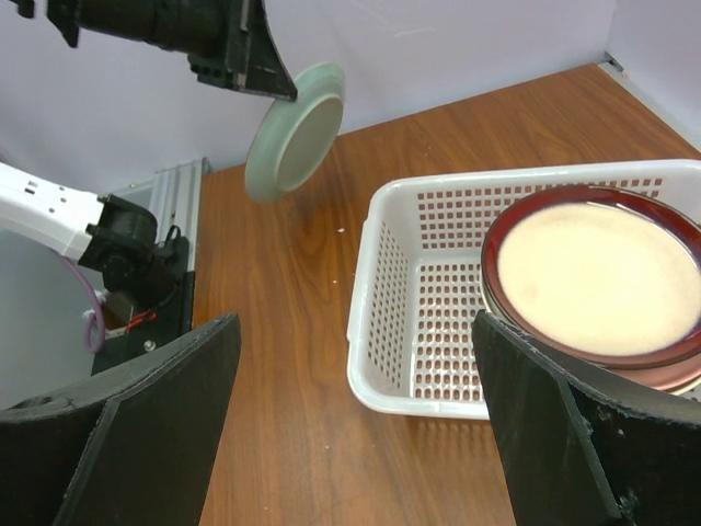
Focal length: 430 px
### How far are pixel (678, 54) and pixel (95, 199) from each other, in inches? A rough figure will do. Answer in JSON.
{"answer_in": 31}

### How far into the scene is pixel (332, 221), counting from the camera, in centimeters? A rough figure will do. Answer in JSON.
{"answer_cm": 62}

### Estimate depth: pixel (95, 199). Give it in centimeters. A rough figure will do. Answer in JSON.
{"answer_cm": 47}

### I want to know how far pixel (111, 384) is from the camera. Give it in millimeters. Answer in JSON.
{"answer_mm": 85}

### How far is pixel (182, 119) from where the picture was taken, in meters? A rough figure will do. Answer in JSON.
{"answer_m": 0.71}

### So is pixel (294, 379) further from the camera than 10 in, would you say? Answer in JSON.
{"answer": true}

